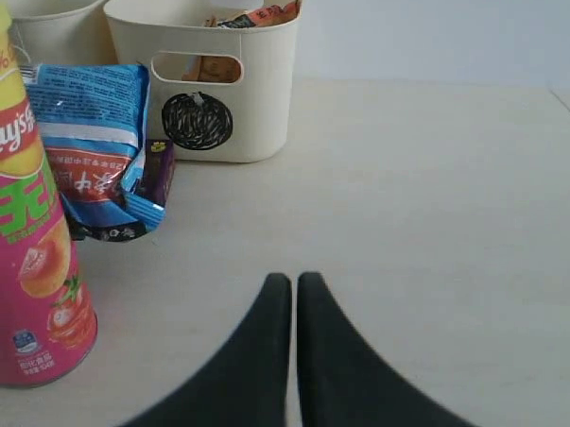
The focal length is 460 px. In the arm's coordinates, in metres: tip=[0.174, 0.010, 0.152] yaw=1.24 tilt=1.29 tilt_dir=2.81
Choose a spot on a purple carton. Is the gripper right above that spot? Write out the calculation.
Purple carton: at (159, 171)
Going straight down, the gripper lands: below the picture
Error right in the picture ≈ -0.118 m
Error up in the picture ≈ 0.258 m
Picture right, in the arm's axes = (cos(yaw), sin(yaw)) = (cos(1.24), sin(1.24)) = (0.325, 0.946)
Picture up, in the arm's axes = (-sin(yaw), cos(yaw)) = (-0.946, 0.325)
Move = error right × picture right + error up × picture up = -0.118 × (0.325, 0.946) + 0.258 × (-0.946, 0.325) = (-0.282, -0.028) m
Target = tip + move = (0.174, 0.010) + (-0.282, -0.028) = (-0.108, -0.018) m
Length of the move = √((-0.282)² + (-0.028)²) = 0.283 m
Lined up (within 0.02 m)? 0.283 ≥ 0.02, so no
